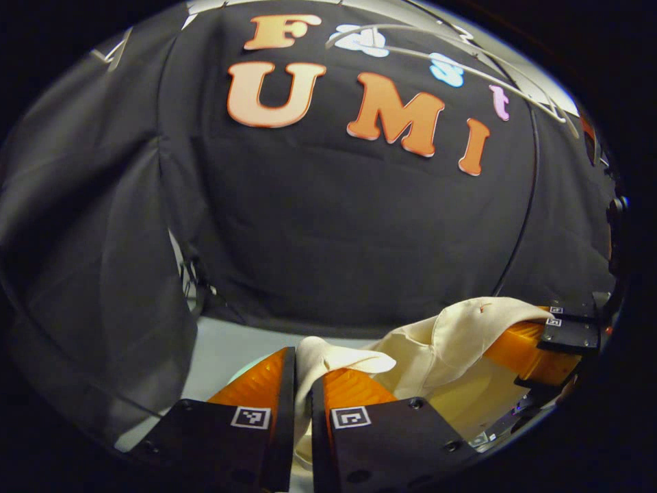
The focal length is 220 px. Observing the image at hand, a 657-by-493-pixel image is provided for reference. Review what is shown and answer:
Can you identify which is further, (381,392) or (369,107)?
(369,107)

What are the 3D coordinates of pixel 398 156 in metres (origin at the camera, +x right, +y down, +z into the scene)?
(0.239, -0.334, 0.644)

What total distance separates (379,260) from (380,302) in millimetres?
297

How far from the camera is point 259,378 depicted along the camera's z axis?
91mm

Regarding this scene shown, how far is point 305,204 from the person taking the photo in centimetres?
72.5

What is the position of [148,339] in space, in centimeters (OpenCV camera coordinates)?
(-64.3, 39.0, 52.8)

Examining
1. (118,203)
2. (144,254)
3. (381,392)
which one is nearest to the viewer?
(381,392)

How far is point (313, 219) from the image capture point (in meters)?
0.760

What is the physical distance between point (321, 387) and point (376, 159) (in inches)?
27.81

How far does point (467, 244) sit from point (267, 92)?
38.49 inches

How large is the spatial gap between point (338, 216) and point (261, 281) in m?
0.476

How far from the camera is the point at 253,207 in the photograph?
2.357 ft

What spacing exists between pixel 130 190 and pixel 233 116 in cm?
40.8

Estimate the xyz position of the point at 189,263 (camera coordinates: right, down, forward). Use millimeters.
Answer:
(-570, 78, 774)

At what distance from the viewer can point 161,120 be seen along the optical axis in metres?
0.449

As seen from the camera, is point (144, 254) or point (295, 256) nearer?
point (144, 254)

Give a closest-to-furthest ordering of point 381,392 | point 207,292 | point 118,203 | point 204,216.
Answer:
point 381,392 → point 118,203 → point 204,216 → point 207,292

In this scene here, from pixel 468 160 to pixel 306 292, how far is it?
92.7 cm

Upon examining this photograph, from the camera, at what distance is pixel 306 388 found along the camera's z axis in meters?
0.088

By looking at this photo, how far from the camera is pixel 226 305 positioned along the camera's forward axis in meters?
0.986

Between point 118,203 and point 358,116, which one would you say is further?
point 358,116

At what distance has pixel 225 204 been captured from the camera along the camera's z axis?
2.311 feet

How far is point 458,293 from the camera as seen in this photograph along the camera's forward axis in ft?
3.036
